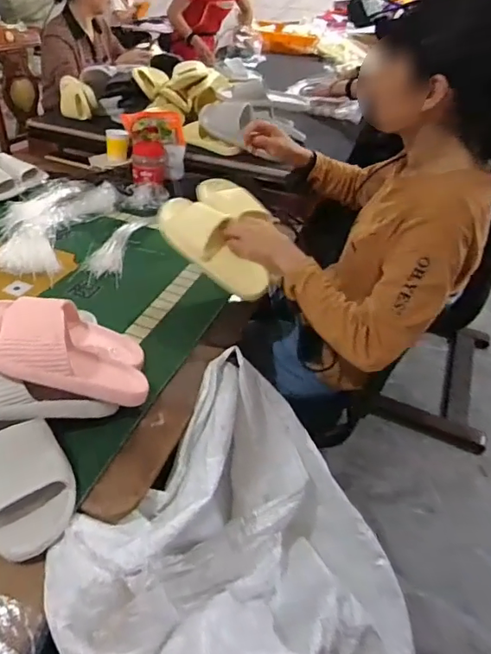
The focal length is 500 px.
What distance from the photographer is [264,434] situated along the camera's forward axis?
893 mm

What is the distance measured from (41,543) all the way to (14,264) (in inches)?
24.54

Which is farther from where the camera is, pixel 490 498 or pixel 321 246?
pixel 490 498

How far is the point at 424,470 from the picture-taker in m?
1.871

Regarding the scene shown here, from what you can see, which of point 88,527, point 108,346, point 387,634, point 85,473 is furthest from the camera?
point 387,634

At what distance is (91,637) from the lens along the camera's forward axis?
53.3cm

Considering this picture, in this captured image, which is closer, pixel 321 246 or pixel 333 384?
pixel 333 384

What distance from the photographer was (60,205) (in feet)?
4.049

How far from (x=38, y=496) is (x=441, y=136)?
0.833 m

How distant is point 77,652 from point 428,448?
1.587 meters

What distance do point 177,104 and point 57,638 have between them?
1.494m

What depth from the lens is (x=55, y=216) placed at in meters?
1.161

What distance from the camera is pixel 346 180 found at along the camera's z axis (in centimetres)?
126.4

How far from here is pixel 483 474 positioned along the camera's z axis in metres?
1.873

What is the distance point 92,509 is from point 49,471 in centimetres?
6.9

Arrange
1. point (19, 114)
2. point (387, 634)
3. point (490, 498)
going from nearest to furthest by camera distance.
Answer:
point (387, 634)
point (490, 498)
point (19, 114)

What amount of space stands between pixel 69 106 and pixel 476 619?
73.52 inches

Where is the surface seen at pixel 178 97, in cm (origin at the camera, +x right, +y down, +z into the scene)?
(-22.3, -77.3, 156.1)

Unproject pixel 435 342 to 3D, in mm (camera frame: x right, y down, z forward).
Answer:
(794, 41, 2297)

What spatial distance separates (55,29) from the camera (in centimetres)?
187.7

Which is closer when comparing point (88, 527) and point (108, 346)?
point (88, 527)

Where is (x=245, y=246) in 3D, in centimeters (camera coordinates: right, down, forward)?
(-0.2, -16.9, 101.1)

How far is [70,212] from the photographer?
1.214 meters
